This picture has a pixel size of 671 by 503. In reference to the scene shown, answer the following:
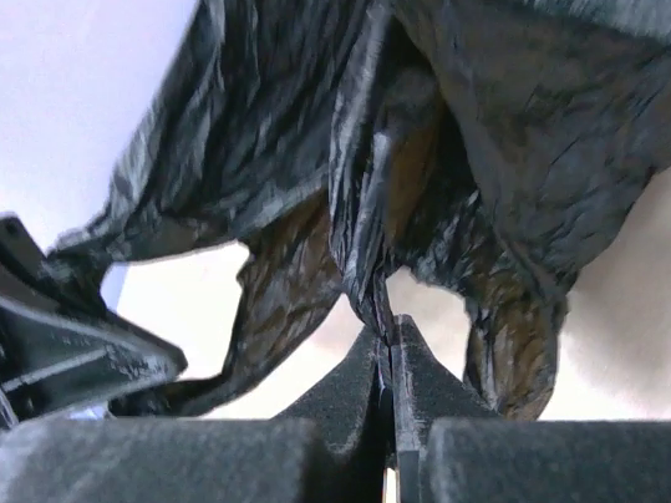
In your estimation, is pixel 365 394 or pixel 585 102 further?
pixel 585 102

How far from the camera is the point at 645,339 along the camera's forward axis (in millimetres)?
222

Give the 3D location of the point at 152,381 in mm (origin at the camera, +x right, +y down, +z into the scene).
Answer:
(-91, 66, 282)

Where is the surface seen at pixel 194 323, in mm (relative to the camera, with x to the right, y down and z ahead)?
(-139, 72, 557)

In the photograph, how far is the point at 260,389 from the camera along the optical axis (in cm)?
44.0

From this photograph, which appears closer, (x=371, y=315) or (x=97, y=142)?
(x=371, y=315)

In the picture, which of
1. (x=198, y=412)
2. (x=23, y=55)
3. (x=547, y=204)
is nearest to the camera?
(x=547, y=204)

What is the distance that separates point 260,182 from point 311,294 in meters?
0.083

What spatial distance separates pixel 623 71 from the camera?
22.2 centimetres

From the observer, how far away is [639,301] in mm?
228

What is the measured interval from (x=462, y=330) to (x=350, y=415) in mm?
234

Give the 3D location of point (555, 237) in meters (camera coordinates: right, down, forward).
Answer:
(0.093, -0.006, 0.219)

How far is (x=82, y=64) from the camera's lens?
0.689m

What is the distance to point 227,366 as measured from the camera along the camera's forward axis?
32.0 cm

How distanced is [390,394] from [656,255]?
0.629ft

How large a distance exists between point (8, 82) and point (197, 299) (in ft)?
1.108

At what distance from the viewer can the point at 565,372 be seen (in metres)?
0.247

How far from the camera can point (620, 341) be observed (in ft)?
0.756

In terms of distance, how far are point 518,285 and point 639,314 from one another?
77 millimetres

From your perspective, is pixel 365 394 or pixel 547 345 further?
pixel 547 345

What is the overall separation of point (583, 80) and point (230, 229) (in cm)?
16.9

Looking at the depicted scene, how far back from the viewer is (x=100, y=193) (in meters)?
0.720

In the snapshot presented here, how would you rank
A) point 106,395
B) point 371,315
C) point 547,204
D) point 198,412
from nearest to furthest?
point 371,315 < point 547,204 < point 106,395 < point 198,412
